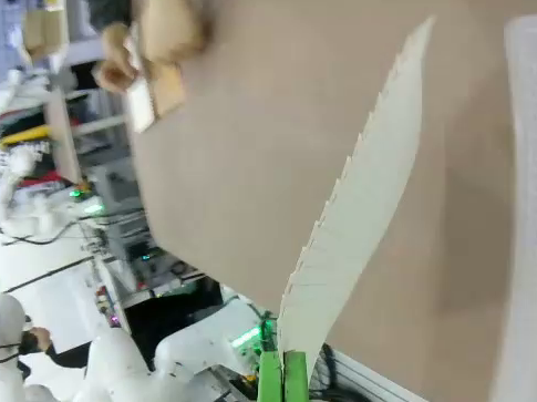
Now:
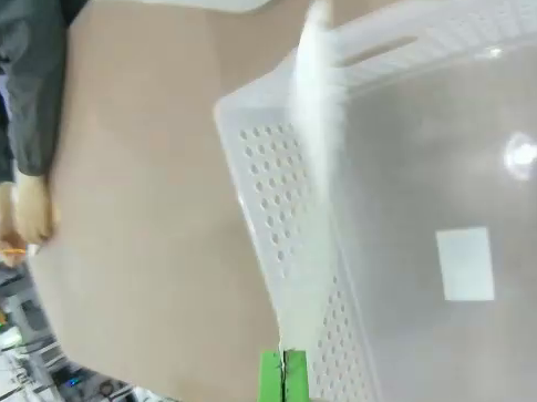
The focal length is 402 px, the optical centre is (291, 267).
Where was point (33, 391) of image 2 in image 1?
[103, 261]
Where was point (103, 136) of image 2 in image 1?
[265, 13]
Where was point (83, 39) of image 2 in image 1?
out of view
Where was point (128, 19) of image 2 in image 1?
out of view
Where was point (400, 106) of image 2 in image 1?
out of view
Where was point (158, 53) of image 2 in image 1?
out of view
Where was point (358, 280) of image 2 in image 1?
out of view
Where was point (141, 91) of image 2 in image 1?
out of view
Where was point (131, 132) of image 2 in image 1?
[310, 14]
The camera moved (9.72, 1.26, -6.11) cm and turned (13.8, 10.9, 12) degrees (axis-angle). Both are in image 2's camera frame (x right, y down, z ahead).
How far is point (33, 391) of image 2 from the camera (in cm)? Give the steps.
In image 1: (103, 261)
Lens distortion: too large to triangulate
Depth ≈ 211.5 cm
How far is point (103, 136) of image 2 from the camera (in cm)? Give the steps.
In image 1: (265, 13)
Lens distortion: too large to triangulate
Depth ≈ 46.5 cm
